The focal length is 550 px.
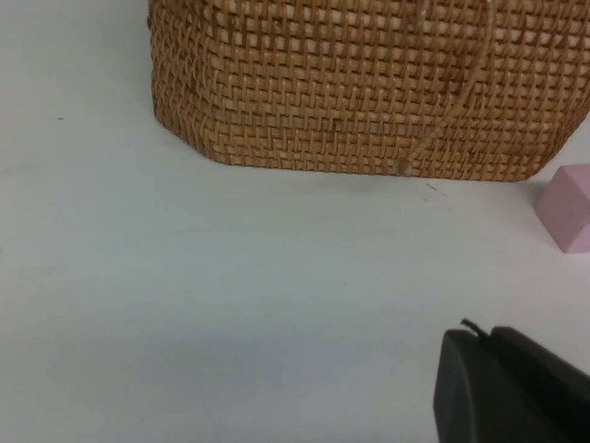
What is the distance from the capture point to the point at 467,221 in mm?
323

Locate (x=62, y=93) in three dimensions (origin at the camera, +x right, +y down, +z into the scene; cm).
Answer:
(-15.2, -8.4, 36.0)

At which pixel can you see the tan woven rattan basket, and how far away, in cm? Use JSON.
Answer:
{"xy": [361, 92], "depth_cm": 29.5}

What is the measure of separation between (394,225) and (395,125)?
5.5cm

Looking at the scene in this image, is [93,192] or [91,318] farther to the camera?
[93,192]

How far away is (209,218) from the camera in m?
0.30

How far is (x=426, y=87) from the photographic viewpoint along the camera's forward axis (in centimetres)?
29.4

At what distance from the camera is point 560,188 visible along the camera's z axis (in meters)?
0.32

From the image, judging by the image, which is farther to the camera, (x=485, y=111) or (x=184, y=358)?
(x=485, y=111)

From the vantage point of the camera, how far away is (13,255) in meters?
0.26

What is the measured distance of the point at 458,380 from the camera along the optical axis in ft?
0.34

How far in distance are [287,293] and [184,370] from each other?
0.207 feet

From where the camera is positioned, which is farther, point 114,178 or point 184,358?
point 114,178

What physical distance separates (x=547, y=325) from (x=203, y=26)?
0.22m

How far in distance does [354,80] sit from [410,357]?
0.14 meters

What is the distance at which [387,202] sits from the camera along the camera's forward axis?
327 mm

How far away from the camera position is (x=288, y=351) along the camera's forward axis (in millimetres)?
244

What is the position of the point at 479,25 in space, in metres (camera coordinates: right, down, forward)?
(0.088, -0.093, 0.272)
